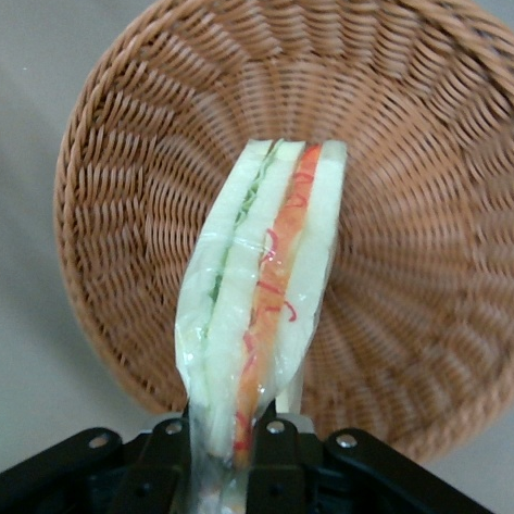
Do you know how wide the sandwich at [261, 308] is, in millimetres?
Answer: Roughly 49 mm.
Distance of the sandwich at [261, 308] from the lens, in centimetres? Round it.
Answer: Roughly 14 cm from the viewpoint.
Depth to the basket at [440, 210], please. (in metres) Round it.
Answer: 0.25 m.
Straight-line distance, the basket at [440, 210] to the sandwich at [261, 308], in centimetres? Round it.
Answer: They're about 15 cm apart.
